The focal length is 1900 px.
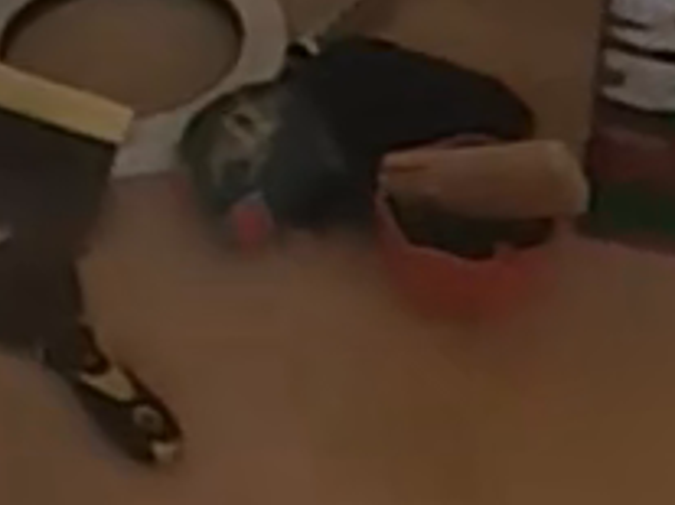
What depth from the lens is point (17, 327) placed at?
1055 millimetres

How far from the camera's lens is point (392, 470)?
967 mm

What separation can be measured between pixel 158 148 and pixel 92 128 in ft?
0.14

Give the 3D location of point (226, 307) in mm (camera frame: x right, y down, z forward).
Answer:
(-62, 31, 1063)

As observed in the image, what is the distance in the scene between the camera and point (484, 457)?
96.8 centimetres

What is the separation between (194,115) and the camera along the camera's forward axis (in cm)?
113.1

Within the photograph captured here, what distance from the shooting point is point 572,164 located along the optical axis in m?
1.03

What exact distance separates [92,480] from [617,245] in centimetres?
32.0

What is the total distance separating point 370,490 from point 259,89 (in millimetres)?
280

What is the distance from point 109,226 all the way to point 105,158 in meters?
0.05

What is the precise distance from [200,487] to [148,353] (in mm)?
99

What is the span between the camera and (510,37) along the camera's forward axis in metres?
1.24

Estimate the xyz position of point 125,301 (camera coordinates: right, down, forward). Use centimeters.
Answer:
(-11.9, 2.7, 106.0)

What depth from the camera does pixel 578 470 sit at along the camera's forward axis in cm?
95.6

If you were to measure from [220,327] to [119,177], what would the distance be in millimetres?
136

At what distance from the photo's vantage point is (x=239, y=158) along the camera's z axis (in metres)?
1.10

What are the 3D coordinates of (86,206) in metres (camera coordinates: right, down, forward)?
(-0.150, -0.027, 1.124)

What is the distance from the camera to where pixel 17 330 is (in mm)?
1052
